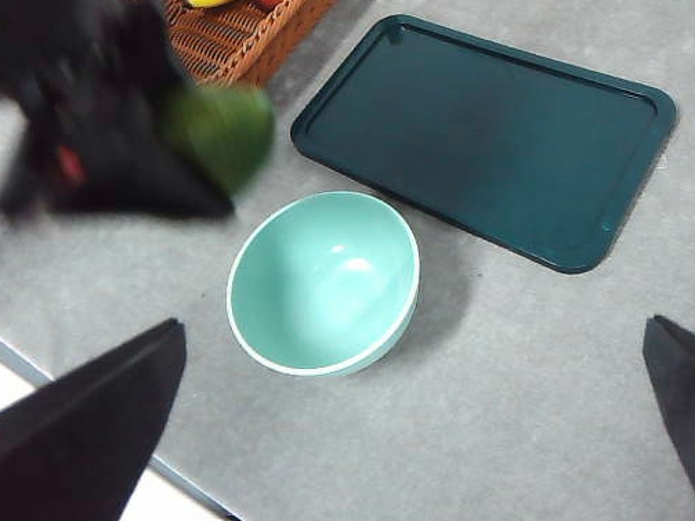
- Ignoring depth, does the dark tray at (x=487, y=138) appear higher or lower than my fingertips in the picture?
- higher
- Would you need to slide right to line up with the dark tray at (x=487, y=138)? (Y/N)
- Y
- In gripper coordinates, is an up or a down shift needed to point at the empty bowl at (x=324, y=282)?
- down
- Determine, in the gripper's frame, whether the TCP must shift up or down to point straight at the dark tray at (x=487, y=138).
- down
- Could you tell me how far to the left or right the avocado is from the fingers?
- left 92 mm
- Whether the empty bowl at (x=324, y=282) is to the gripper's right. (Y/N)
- N
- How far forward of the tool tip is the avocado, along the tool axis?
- around 181 mm
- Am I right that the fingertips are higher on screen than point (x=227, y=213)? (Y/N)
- N
